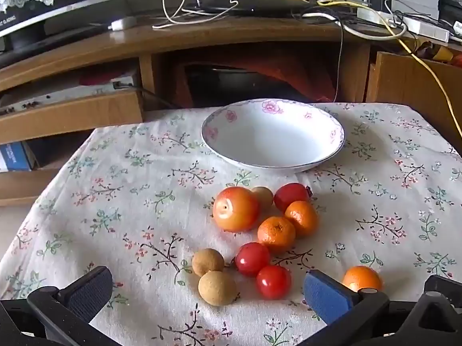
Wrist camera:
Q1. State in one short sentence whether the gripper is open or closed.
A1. The gripper is open.

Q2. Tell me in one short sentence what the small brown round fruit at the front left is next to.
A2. The small brown round fruit at the front left are next to two shiny red round fruits.

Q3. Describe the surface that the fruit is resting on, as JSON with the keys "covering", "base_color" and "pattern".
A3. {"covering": "cloth", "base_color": "white", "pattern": "floral"}

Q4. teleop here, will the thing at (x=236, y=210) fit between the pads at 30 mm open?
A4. No.

